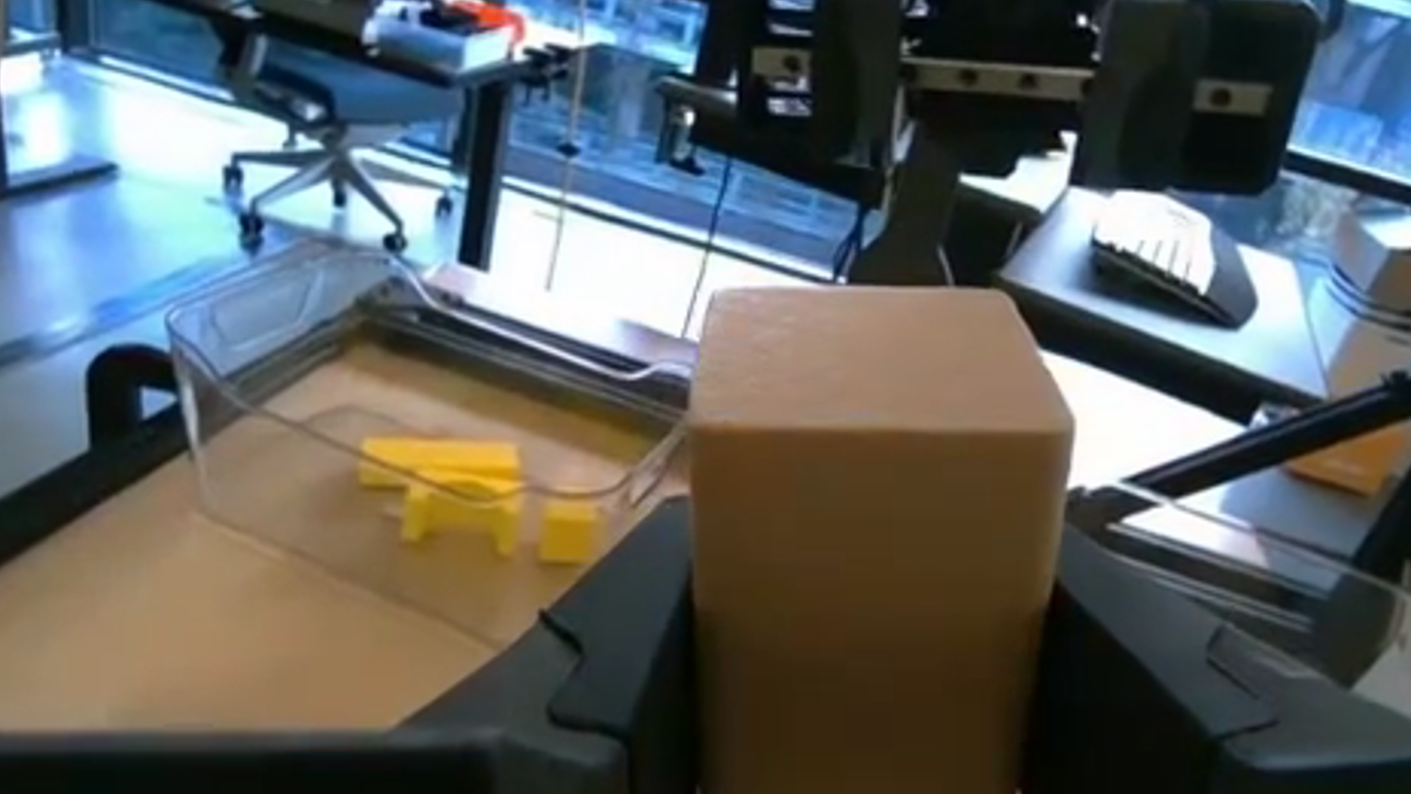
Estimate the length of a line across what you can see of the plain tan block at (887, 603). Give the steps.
Physical size ≈ 2.9 cm
Edges: (694, 603), (1047, 603)
Apparent size = 1047 − 694 = 353 px
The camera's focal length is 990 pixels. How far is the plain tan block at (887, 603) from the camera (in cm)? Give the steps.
Distance from the camera = focal length × physical size ÷ apparent size = 990 × 2.9 ÷ 353 = 8.1 cm
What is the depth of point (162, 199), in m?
3.12
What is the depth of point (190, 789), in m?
0.04
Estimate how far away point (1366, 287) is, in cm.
298.2
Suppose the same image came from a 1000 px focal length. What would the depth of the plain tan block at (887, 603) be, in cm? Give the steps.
Distance from the camera = focal length × physical size ÷ apparent size = 1000 × 2.9 ÷ 353 = 8.2 cm
